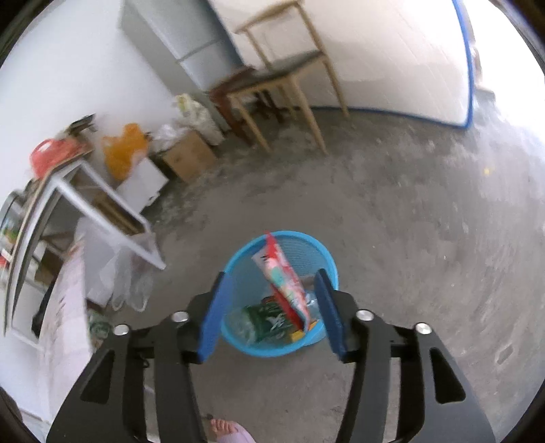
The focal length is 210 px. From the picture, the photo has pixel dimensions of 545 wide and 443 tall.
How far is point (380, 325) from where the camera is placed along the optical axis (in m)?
0.068

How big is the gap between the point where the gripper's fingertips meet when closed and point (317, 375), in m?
0.432

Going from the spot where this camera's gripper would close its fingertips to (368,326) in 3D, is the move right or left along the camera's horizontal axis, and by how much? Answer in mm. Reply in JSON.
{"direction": "right", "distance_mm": 37}

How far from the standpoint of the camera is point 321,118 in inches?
41.44

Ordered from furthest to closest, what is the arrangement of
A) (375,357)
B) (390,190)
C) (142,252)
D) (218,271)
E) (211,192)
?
1. (211,192)
2. (142,252)
3. (218,271)
4. (390,190)
5. (375,357)

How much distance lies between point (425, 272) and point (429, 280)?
2.6 cm

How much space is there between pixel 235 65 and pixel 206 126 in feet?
1.855

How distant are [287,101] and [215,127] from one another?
65.7 centimetres

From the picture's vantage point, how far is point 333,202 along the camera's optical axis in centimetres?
68.5

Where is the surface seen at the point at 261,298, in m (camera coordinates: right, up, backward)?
(-0.020, -0.173, -0.472)

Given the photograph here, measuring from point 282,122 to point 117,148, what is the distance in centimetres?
125.0

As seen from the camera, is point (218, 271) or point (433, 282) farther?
point (218, 271)

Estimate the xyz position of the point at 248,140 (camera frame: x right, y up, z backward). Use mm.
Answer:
(-131, 519, -1223)

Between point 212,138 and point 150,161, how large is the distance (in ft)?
1.685

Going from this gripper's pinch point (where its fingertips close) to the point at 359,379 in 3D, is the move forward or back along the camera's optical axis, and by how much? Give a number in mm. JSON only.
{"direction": "back", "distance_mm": 83}

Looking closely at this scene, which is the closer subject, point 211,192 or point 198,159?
point 211,192

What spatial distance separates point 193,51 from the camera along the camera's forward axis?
1053 millimetres

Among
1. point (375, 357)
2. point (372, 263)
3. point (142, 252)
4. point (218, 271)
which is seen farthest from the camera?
point (142, 252)

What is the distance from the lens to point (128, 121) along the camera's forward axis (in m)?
1.431

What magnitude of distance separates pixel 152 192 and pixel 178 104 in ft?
2.567

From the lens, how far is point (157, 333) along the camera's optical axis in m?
0.062

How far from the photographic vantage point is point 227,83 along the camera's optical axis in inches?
36.97

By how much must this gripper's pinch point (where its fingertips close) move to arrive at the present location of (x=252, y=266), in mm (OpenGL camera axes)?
(-39, -55, -324)

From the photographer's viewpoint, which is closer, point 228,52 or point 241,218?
point 241,218

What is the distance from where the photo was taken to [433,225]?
0.461m

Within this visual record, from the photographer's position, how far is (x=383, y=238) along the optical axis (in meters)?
0.526

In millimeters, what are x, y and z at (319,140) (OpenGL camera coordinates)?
(201, 342, -793)
